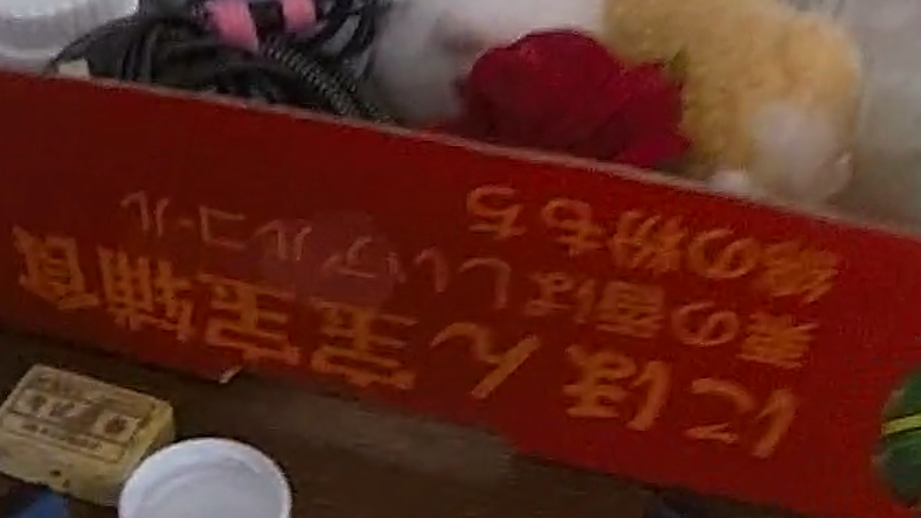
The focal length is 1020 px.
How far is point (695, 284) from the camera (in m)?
0.15
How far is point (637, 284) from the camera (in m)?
0.16
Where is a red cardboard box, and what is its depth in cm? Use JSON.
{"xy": [656, 330], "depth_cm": 16.4}
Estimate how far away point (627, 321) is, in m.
0.16
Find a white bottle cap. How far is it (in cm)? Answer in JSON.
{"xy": [207, 509], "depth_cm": 17.7}
